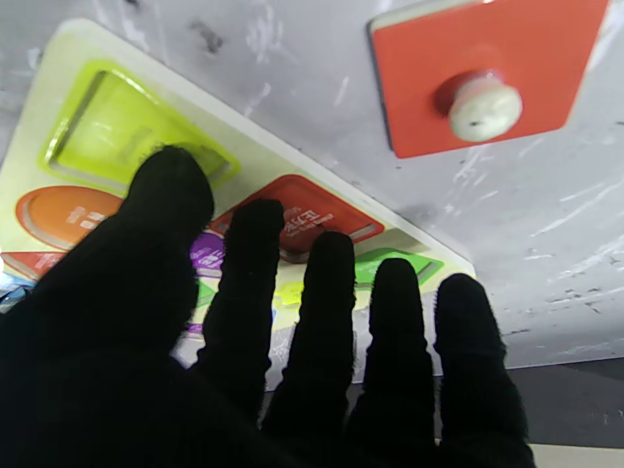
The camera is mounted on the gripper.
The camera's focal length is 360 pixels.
farther item, point [116, 186] vs point [232, 73] ... Point [116, 186].
camera-to-point [613, 118] distance ... 100 millimetres.
measured depth of point [442, 91] ... 87 millimetres.
true distance point [442, 91] to point [498, 216] ... 72 millimetres.
point [266, 87] camera range ... 86 millimetres.
point [253, 215] depth from viewpoint ... 118 millimetres.
true distance point [232, 73] to point [253, 215] ... 47 millimetres.
depth of point [498, 216] ... 142 millimetres.
